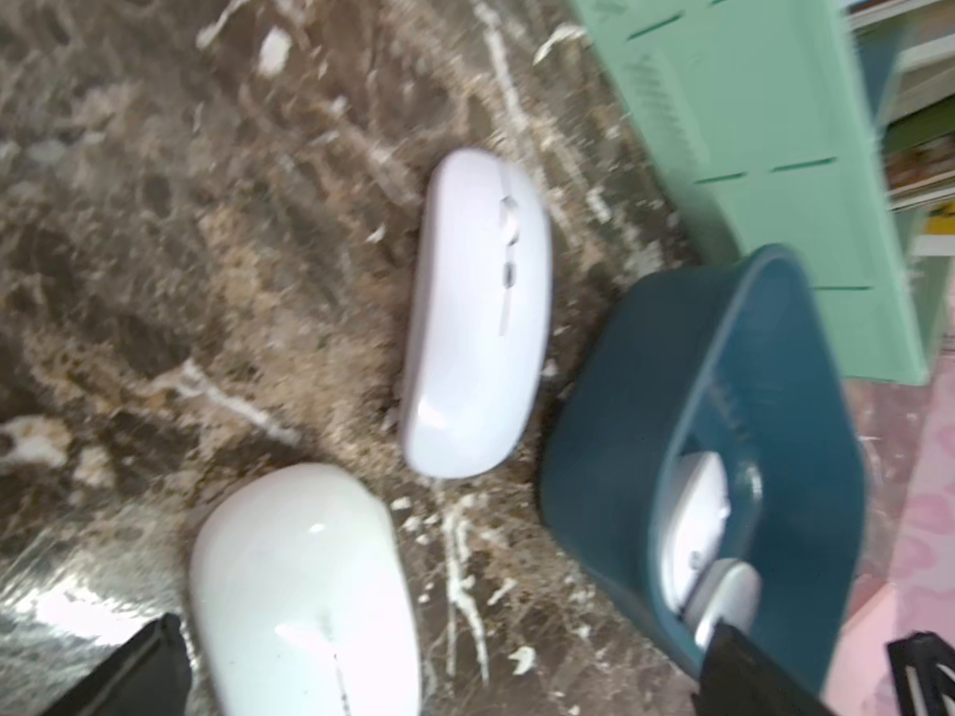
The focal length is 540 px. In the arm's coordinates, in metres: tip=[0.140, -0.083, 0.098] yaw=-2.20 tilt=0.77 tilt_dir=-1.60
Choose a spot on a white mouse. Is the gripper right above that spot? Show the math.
White mouse: at (302, 607)
Going straight down, the gripper lands at: (287, 533)
Gap right in the picture ≈ 0.001 m
Gap up in the picture ≈ -0.019 m
Picture right, in the arm's axes = (cos(yaw), sin(yaw)) = (cos(-2.20), sin(-2.20)) = (-0.589, -0.808)
Picture up, in the arm's axes = (-sin(yaw), cos(yaw)) = (0.808, -0.589)
Move = gap right · picture right + gap up · picture up = 0.001 · (-0.589, -0.808) + (-0.019) · (0.808, -0.589) = (-0.016, 0.010) m
New position = tip + move = (0.140, -0.083) + (-0.016, 0.010) = (0.124, -0.073) m
Length of the move = √((-0.016)² + 0.010²) = 0.019 m
Lined up (within 0.02 m)? 0.019 < 0.02, so yes
